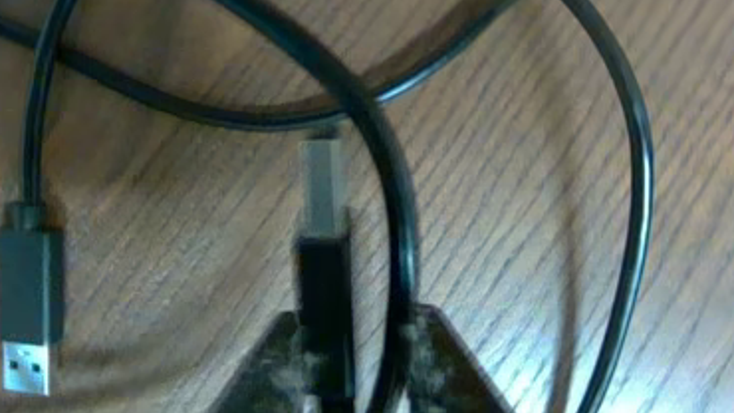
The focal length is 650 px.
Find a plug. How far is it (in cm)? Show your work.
Position in the image: (30, 243)
Opposite edges: (30, 205), (30, 392)
Size in the image = 392 - 205 = 187 px
Actual size ≈ 4.5 cm
Depth = focal length × actual size / size in the image = 650 × 4.5 / 187 = 15.6 cm
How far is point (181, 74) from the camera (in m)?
0.160
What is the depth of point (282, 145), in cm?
16.3
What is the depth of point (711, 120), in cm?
17.2
